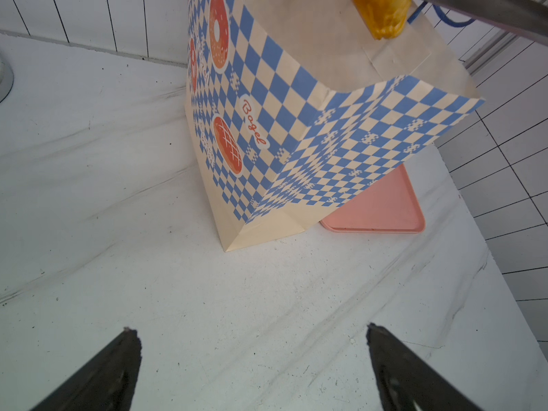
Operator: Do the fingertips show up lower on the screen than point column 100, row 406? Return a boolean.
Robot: False
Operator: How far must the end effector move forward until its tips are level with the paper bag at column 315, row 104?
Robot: About 7.1 centimetres
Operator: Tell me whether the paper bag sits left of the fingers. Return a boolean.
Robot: False
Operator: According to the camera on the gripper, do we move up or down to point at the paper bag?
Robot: Up
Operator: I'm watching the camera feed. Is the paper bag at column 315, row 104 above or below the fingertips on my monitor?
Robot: Above
